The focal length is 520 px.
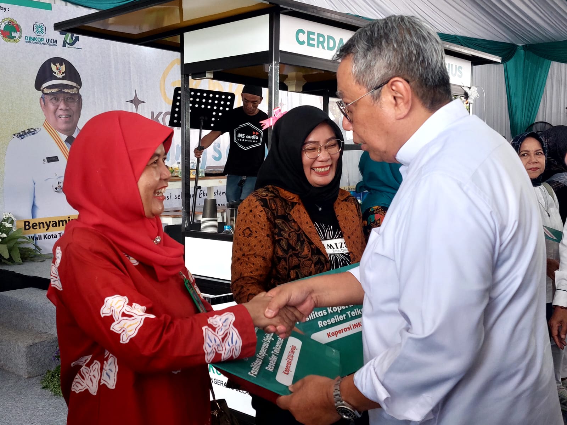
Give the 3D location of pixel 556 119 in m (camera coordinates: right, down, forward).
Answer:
(6.02, -2.06, 11.42)

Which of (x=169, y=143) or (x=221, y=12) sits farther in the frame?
(x=221, y=12)

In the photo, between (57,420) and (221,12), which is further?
(221,12)

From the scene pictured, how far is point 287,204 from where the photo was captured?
2293 mm

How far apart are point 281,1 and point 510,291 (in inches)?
119

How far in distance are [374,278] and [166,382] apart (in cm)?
74

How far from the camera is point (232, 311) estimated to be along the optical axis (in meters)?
1.56

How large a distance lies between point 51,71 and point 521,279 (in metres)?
6.82

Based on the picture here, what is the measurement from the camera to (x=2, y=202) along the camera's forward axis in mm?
6211

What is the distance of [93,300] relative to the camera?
139cm

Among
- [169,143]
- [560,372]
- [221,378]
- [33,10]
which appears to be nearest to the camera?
[169,143]

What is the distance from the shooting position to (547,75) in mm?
11461

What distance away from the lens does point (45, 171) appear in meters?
6.65

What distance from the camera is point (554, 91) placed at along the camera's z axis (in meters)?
11.5

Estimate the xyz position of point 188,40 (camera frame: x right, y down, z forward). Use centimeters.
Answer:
(-83, -150, 452)

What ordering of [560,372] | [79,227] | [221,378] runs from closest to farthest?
[79,227]
[221,378]
[560,372]

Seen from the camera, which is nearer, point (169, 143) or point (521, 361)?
point (521, 361)

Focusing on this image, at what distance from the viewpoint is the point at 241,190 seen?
5621 millimetres

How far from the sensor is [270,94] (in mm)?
3842

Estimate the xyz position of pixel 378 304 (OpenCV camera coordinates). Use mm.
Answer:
(227, 219, 1237)

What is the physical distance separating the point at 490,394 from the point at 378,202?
2156 mm

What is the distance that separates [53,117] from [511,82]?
31.2 ft

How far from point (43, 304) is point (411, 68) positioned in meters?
4.03
